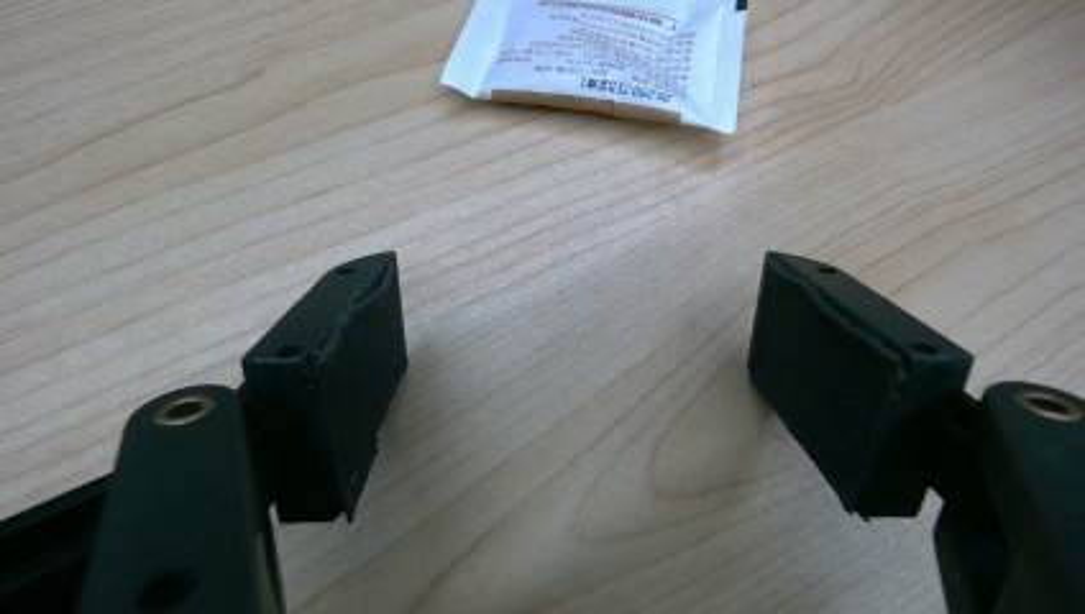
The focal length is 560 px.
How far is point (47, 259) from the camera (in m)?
0.113
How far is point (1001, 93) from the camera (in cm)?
13.7
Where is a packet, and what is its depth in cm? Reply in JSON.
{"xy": [628, 57], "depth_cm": 13.1}
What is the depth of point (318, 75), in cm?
13.7
